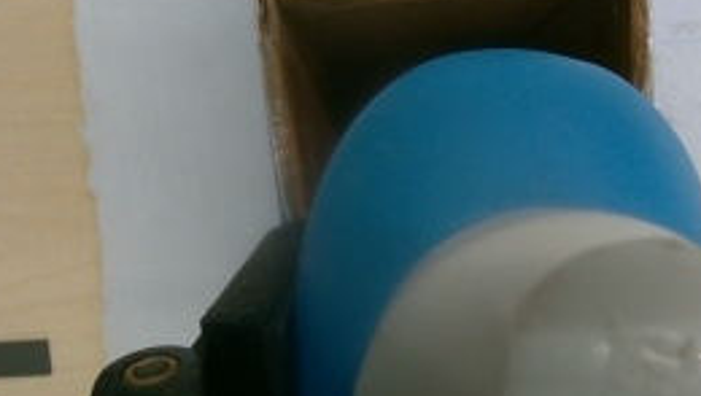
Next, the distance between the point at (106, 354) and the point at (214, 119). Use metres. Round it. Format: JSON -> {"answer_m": 0.15}
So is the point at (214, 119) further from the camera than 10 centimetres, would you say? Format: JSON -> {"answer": true}
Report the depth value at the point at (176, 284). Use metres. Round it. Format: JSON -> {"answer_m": 0.34}
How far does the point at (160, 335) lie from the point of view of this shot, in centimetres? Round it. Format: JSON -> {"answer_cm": 34}
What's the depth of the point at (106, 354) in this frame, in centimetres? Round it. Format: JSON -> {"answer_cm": 35}
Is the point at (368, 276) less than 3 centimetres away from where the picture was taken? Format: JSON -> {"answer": false}
